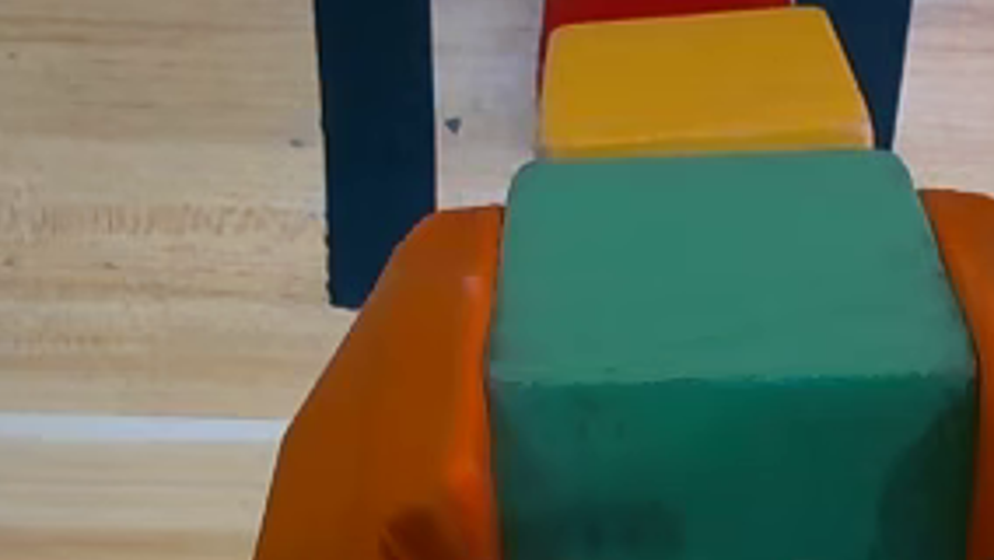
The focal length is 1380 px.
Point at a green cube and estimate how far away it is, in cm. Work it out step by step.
Location: (736, 383)
Opposite edges: (488, 390), (974, 375)
Span in the image = sqrt((974 - 488)**2 + (390 - 375)**2) = 486 px
Real span ~ 4.0 cm
Depth = focal length * real span / span in the image = 1380 * 4.0 / 486 = 11.4 cm
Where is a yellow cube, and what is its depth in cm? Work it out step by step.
Location: (757, 78)
Opposite edges: (545, 89), (852, 76)
Span in the image = sqrt((852 - 545)**2 + (89 - 76)**2) = 307 px
Real span ~ 3.6 cm
Depth = focal length * real span / span in the image = 1380 * 3.6 / 307 = 16.2 cm
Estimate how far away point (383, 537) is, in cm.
9.7
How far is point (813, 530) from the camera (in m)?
0.119
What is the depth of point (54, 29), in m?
0.237
